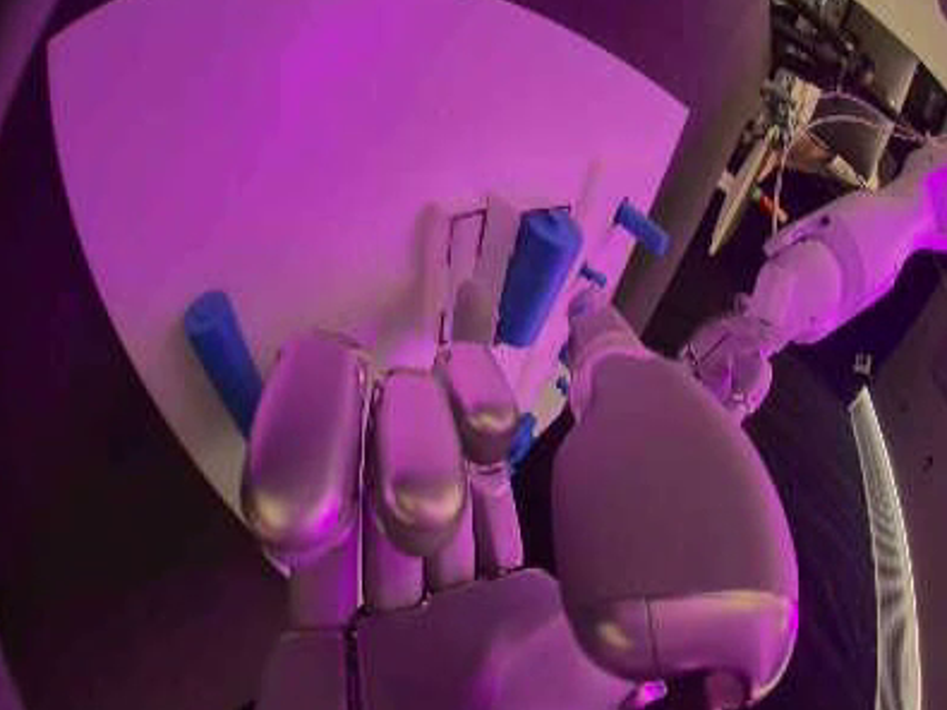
<question>would the blue cylinder be more than 0.01 meters across
a: No
b: Yes</question>
<answer>b</answer>
<question>What is the distance between the camera and the blue cylinder?
a: 0.148 meters
b: 0.507 meters
c: 0.274 meters</question>
<answer>a</answer>
